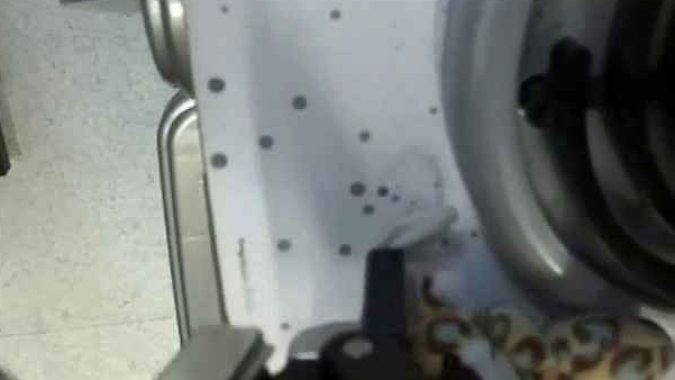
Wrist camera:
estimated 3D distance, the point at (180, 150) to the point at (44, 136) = 49 cm
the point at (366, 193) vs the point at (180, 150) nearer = The point at (366, 193)
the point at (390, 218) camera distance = 16 cm
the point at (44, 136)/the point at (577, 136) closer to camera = The point at (577, 136)
